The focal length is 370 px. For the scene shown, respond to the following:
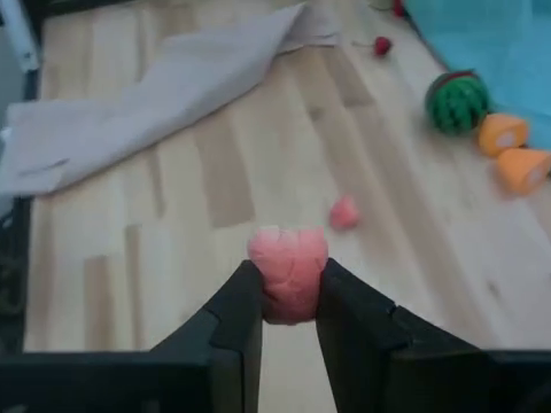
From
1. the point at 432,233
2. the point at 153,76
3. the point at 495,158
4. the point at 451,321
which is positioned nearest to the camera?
the point at 451,321

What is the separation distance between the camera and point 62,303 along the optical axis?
0.333 m

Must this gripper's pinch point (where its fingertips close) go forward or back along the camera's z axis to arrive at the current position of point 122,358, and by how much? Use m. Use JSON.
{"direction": "back", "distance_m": 0.075}

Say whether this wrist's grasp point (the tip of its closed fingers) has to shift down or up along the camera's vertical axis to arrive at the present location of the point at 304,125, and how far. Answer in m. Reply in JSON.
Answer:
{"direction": "up", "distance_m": 0.112}

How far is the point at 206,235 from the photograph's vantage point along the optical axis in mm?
365

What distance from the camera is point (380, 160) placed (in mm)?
408

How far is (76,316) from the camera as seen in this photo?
328 mm

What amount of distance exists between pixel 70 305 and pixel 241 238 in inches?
6.76

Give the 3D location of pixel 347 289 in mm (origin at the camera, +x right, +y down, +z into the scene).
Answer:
(16, 19, 85)

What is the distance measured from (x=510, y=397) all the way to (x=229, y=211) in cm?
34.7

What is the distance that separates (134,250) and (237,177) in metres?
0.129

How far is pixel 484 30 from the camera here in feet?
1.545

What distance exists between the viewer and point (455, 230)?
369 mm

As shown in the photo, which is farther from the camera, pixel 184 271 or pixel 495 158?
pixel 495 158

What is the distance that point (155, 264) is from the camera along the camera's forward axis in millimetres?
351

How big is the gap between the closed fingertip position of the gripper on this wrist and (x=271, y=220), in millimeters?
264

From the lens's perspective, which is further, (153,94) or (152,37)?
(152,37)

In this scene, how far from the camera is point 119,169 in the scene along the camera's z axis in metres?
0.402

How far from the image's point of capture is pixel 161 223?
37.2 cm

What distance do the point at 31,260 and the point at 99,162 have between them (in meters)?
0.122

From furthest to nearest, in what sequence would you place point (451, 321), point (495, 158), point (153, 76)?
point (153, 76), point (495, 158), point (451, 321)

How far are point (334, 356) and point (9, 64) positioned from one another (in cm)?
61.2

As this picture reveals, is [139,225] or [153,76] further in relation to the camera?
[153,76]

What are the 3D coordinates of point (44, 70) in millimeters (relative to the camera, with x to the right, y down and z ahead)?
(-311, -183, 477)

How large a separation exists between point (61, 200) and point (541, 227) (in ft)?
1.592

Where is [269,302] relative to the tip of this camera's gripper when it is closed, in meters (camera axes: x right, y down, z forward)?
(-0.005, 0.007, -0.009)

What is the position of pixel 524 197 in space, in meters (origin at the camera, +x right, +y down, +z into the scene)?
(0.248, -0.009, 0.387)
